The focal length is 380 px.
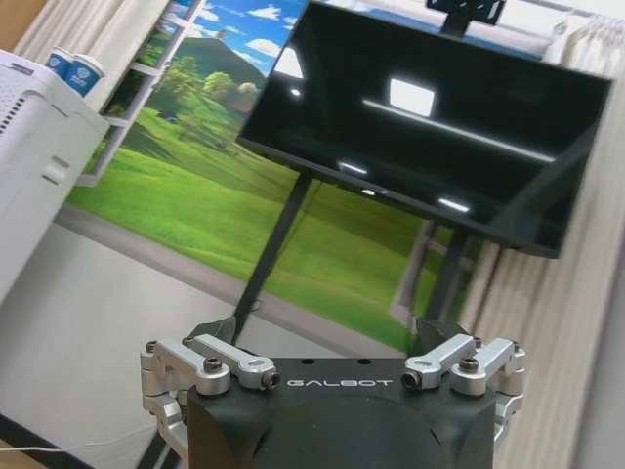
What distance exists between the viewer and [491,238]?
103.8 centimetres

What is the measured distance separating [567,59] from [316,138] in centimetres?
92.4

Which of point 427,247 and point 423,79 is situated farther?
point 427,247

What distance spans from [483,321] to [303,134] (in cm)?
75.2

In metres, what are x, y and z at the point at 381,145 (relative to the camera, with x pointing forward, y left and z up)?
(1.107, -0.213, 0.268)

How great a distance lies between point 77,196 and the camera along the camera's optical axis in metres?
1.429

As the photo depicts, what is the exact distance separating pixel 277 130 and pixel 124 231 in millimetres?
683

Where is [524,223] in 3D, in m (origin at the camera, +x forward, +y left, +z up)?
(1.006, -0.574, 0.038)

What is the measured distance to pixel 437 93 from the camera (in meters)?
1.126

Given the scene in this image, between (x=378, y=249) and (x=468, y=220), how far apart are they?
341 millimetres

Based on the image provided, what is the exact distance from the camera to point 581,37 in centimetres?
130.8

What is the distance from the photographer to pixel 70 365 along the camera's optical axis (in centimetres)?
127.9

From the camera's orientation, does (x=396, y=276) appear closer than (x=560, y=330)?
No

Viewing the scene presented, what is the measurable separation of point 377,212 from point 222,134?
0.653m

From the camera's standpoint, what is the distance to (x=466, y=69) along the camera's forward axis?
3.717 feet

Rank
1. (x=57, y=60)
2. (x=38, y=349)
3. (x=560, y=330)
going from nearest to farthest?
(x=560, y=330) → (x=57, y=60) → (x=38, y=349)

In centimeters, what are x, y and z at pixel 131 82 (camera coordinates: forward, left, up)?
(153.9, 71.3, 62.8)

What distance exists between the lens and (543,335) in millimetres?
1051

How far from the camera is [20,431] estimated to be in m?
1.234

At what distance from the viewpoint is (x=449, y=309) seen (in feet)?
3.819

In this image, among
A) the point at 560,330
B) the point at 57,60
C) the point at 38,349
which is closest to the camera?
the point at 560,330

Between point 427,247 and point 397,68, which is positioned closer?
point 397,68

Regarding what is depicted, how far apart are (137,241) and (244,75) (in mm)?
760
